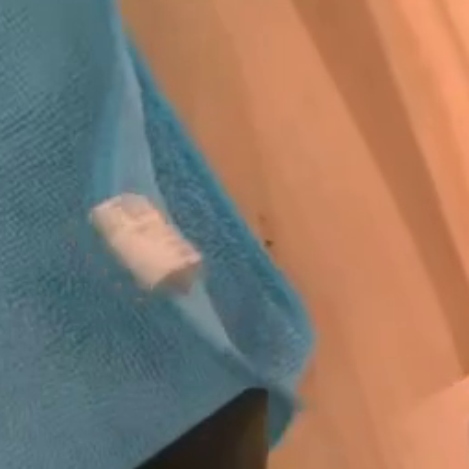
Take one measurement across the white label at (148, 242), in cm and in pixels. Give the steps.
Real size ≈ 1.7 cm
Endpoints: (123, 263), (171, 223)
Size in pixels = sqrt((171 - 123)^2 + (263 - 223)^2) = 62 px
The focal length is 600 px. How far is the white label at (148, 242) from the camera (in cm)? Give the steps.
Depth = focal length * real size / size in pixels = 600 * 1.7 / 62 = 16.5 cm
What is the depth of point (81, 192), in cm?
16.1
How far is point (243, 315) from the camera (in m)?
0.177
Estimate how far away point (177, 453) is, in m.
0.078
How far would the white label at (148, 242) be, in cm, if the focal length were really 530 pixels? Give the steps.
Depth = focal length * real size / size in pixels = 530 * 1.7 / 62 = 14.5 cm
